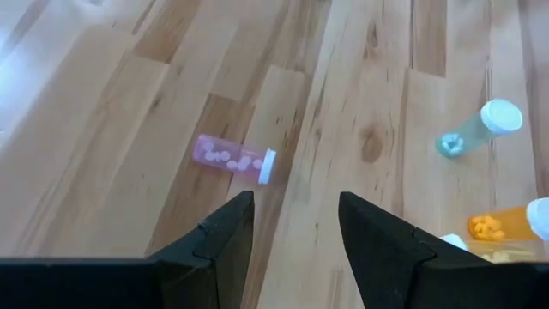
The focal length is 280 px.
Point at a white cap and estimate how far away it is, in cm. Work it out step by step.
Pixel: (500, 112)
Opposite edges: (487, 102), (515, 131)
Size in pixels = √((515 - 487)² + (131 - 102)²) = 40 px
Actual size ≈ 2.8 cm
Depth = focal length · actual size / size in pixels = 280 · 2.8 / 40 = 19.6 cm
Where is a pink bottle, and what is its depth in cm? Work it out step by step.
Pixel: (221, 154)
Opposite edges: (229, 171), (237, 143)
Size in pixels = √((237 - 229)² + (171 - 143)²) = 29 px
Actual size ≈ 2.4 cm
Depth = focal length · actual size / size in pixels = 280 · 2.4 / 29 = 23.2 cm
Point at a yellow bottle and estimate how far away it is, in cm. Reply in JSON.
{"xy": [519, 223], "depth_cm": 18.9}
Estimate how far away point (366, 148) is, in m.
0.248
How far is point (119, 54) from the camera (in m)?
0.257
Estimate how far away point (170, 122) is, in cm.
23.8
